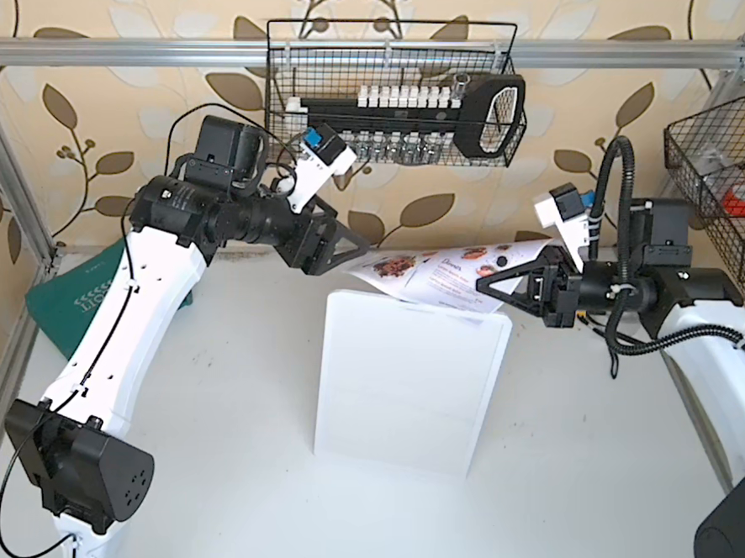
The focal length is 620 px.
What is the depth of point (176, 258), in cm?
54.0
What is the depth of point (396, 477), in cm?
92.6
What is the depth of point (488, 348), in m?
0.773
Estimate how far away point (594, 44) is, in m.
0.924
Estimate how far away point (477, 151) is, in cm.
89.6
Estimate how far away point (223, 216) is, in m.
0.574
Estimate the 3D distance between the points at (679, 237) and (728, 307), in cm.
10.2
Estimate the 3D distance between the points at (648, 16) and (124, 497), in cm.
96.6
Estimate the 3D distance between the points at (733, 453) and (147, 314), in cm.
49.2
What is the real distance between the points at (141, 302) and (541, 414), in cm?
73.0
